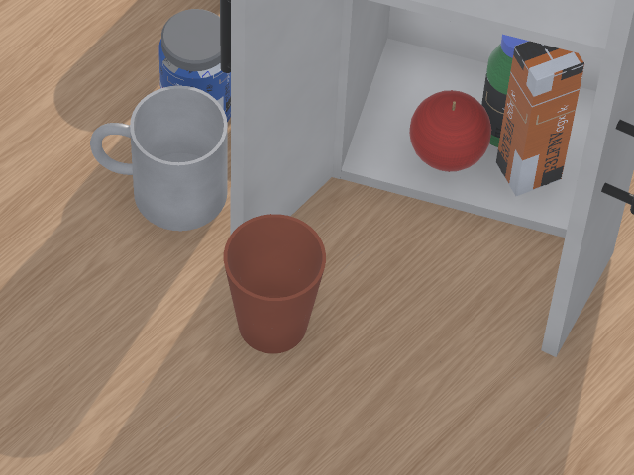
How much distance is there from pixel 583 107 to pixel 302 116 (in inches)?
12.01

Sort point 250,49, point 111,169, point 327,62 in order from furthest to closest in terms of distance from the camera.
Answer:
point 111,169 → point 327,62 → point 250,49

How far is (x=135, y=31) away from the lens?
2.289 m

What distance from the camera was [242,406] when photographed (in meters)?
2.085

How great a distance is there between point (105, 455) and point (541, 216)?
436 mm

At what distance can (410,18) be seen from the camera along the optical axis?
224.2 centimetres

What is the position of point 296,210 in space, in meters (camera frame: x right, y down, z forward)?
(-0.018, -0.024, 2.186)

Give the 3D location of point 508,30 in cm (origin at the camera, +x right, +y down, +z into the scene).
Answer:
(15.0, -16.3, 196.6)

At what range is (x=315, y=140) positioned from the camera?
6.965 feet

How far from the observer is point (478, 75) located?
7.405ft

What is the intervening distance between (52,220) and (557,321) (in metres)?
0.450

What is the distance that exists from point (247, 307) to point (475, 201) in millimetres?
257

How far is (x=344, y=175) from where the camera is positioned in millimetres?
2203

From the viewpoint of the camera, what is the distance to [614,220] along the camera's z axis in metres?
2.087

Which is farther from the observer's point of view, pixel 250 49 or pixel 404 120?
pixel 404 120

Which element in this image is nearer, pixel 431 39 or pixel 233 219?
pixel 233 219

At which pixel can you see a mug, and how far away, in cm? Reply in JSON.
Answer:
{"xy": [173, 139], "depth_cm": 219.4}

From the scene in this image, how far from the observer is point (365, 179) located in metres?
2.199
